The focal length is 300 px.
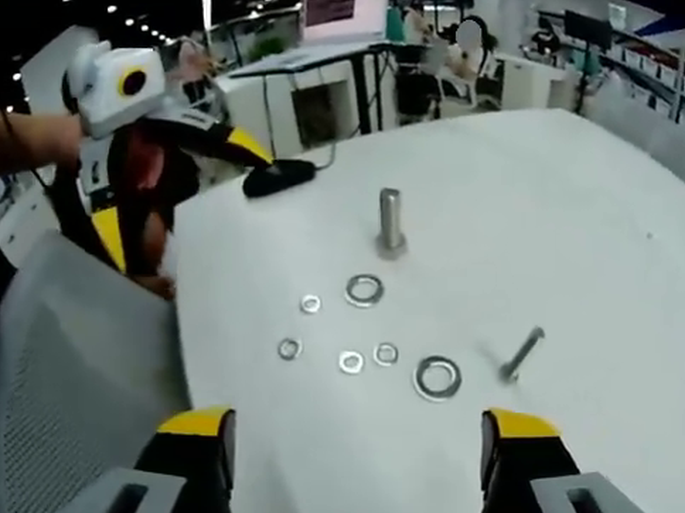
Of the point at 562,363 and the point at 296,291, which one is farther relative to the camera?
the point at 296,291

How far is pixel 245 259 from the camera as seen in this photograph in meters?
0.32

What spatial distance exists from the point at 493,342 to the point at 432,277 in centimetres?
8.4

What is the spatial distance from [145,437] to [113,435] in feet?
0.09

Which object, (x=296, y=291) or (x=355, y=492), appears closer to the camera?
(x=355, y=492)

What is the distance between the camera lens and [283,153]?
6.576 ft

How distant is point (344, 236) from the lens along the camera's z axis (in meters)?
0.33

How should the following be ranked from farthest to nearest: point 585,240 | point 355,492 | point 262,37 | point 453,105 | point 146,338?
point 262,37, point 453,105, point 585,240, point 146,338, point 355,492

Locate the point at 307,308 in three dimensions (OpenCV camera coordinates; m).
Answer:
(-0.030, 0.046, 0.260)

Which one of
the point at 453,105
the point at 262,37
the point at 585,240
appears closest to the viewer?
the point at 585,240

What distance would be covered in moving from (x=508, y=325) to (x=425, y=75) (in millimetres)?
2248

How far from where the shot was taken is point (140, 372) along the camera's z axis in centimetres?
20.1

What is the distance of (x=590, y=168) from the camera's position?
41.1 centimetres

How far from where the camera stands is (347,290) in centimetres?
26.9

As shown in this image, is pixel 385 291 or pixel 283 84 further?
pixel 283 84

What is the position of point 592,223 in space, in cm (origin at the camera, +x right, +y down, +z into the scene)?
(33.3, -5.3, 29.8)

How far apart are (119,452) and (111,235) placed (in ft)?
0.51

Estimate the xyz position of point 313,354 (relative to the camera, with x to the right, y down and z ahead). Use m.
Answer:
(-0.023, 0.076, 0.225)

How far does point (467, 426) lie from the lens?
166 millimetres

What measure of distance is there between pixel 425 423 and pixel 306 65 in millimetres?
574

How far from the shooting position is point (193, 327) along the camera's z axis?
0.26m

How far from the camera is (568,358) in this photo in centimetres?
18.4

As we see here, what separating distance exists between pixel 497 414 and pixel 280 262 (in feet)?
0.85
